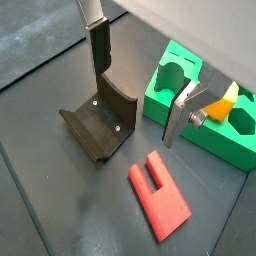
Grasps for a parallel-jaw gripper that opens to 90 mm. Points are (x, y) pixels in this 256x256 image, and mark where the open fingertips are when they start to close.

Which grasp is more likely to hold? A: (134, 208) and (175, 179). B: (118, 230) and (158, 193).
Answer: A

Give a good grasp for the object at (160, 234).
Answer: [[136, 210], [175, 179]]

